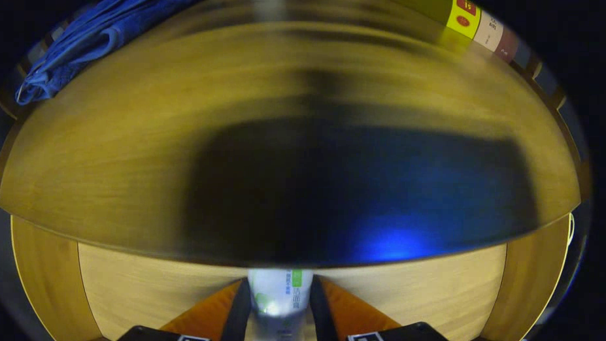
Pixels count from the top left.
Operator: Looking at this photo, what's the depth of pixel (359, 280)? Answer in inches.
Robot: 4.8 in
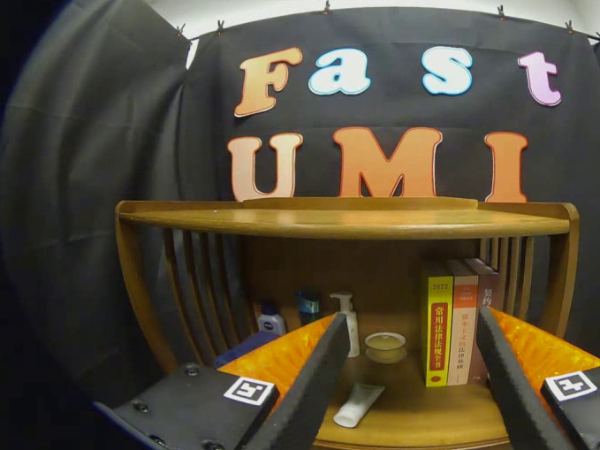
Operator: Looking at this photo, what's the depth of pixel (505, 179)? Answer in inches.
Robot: 35.0 in
